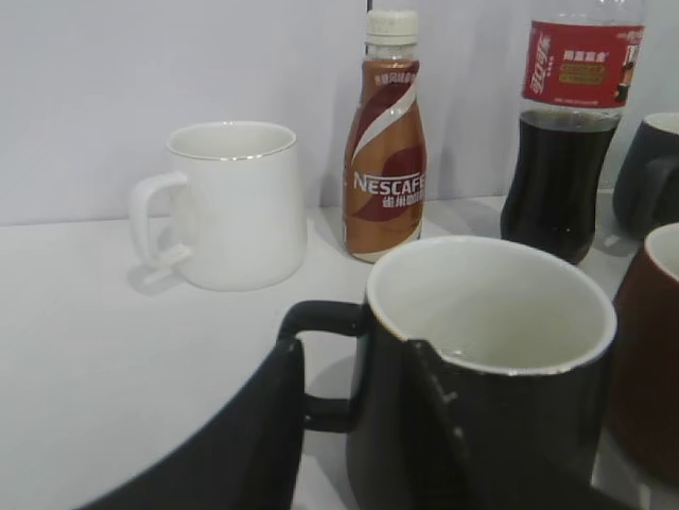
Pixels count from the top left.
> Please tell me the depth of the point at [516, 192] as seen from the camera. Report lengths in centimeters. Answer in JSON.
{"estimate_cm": 34.9}
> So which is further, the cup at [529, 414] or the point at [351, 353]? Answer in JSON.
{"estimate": "point at [351, 353]"}
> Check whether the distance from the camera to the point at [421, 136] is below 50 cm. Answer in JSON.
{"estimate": true}
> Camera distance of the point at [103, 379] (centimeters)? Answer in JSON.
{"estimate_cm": 25.5}
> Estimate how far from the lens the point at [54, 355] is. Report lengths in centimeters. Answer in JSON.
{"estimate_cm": 27.1}
